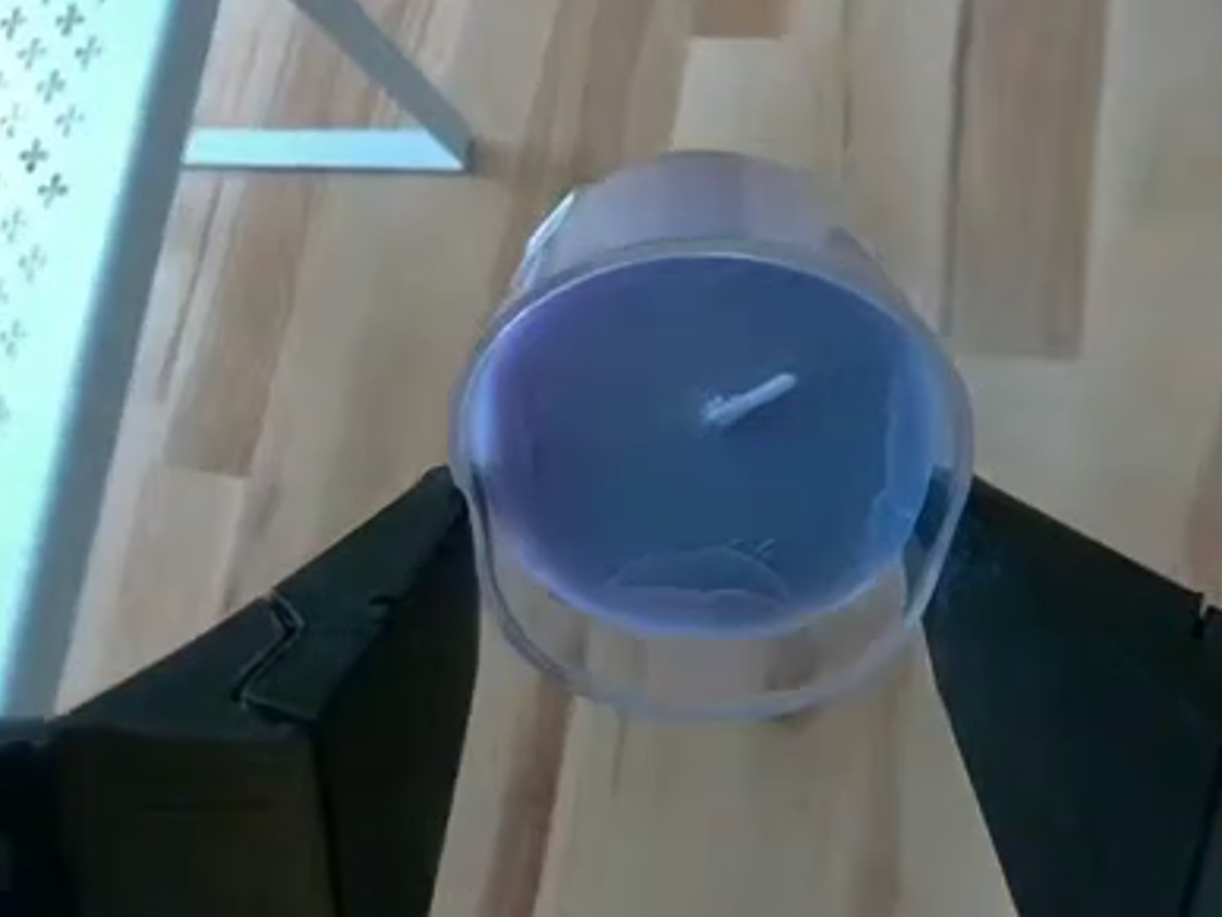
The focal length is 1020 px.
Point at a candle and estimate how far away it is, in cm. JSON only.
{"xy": [713, 417], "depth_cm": 9.8}
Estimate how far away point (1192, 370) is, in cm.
28.6
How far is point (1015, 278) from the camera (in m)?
0.31
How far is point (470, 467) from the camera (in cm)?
9.7
